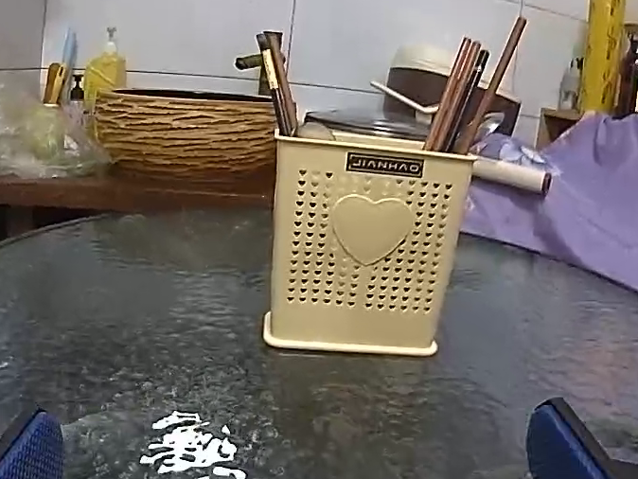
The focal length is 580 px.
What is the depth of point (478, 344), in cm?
47.1
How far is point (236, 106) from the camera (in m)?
0.939
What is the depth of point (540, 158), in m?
0.997
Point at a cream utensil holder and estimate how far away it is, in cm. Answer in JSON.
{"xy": [362, 252], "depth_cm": 41.1}
